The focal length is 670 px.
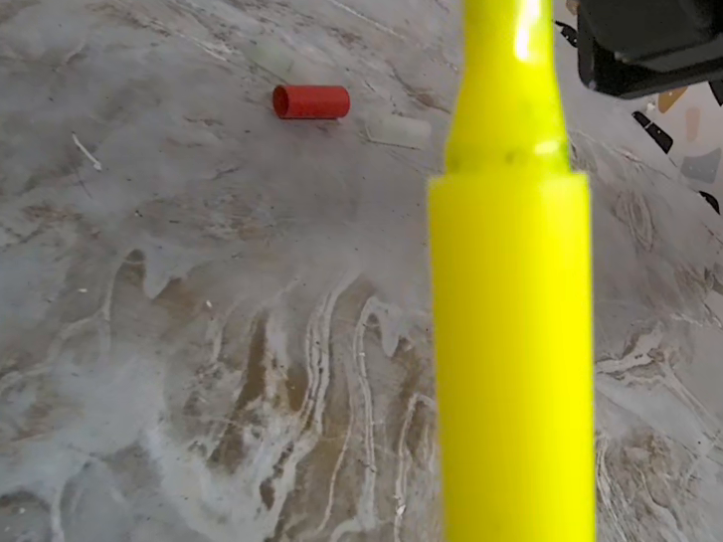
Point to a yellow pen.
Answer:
[515,389]

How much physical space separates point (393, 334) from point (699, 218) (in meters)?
0.367

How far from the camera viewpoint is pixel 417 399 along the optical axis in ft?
0.952

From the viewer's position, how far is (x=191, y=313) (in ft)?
0.901

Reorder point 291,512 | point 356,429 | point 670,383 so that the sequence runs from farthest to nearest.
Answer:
point 670,383, point 356,429, point 291,512

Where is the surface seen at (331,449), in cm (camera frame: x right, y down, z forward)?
(-0.8, 6.2, 26.0)

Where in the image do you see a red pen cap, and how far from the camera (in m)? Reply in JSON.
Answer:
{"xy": [311, 103], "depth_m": 0.370}

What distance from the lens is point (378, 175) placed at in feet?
1.234

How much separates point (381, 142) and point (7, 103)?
171mm

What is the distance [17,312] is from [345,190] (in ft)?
0.503

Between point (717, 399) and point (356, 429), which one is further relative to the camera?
point (717, 399)

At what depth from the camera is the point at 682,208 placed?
53.6 centimetres

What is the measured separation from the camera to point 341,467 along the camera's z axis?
257 millimetres

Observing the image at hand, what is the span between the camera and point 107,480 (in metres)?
0.227

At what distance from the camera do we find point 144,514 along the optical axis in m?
0.224

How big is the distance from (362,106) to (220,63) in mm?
79

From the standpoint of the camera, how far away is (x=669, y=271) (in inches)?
17.94

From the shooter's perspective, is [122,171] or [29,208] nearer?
[29,208]

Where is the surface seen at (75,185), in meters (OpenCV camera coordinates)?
(-0.101, -0.029, 0.292)
